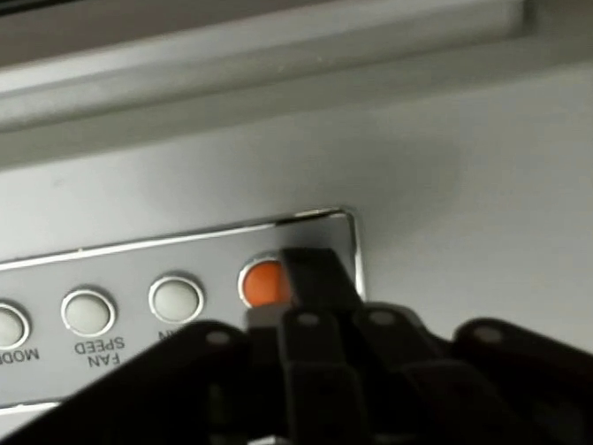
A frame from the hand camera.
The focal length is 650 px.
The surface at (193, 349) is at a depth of 115 mm.
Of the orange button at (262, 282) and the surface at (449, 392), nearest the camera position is the surface at (449, 392).
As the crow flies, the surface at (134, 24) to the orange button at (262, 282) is 77 mm.
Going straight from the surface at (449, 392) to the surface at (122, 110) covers 111 mm.
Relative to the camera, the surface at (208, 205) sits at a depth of 169 mm.
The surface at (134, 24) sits 164 mm from the camera.
